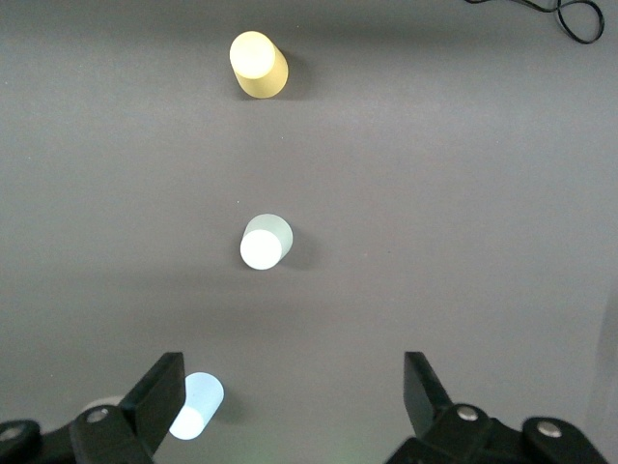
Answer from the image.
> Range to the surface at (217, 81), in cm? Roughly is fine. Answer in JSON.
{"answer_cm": 55}
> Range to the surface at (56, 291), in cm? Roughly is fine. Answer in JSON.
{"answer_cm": 62}
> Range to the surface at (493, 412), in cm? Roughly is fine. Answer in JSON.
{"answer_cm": 65}
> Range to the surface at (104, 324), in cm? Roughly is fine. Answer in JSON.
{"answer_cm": 63}
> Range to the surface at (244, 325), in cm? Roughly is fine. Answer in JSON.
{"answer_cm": 62}
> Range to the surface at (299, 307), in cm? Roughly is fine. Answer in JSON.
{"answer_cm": 62}
